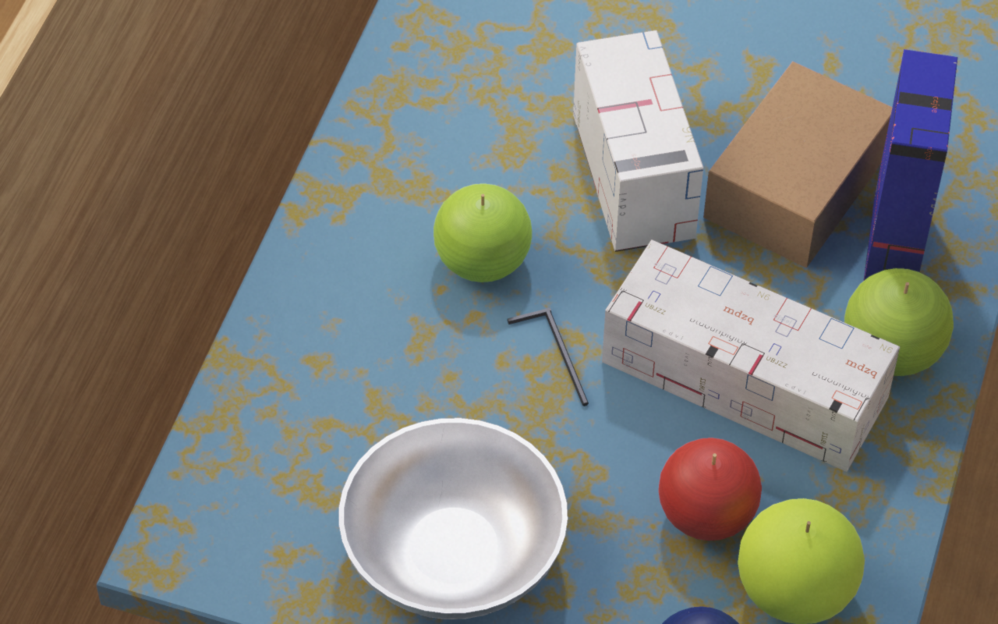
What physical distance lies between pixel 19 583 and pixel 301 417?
1.143 feet

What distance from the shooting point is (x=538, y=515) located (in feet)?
5.61

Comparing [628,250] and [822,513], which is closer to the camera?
[822,513]

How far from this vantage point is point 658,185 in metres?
1.81

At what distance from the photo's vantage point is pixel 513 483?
5.661 ft

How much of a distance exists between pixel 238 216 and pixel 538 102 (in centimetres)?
45.2

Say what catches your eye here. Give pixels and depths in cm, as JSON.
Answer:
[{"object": "bowl", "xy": [453, 518], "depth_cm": 172.3}]

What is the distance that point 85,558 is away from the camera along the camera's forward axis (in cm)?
213.4

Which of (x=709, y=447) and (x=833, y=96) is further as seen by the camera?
(x=833, y=96)

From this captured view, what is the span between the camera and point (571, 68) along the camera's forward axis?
6.458 ft

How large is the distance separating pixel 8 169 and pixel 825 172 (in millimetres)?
576

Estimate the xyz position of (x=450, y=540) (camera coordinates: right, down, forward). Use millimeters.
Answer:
(-33, 153, 1713)

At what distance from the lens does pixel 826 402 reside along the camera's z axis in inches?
67.30

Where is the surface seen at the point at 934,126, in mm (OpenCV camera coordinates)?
(292, -124, 1720)

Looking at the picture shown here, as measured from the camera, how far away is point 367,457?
67.05 inches

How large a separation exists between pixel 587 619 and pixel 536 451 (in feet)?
0.38

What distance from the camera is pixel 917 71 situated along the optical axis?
174.9 centimetres
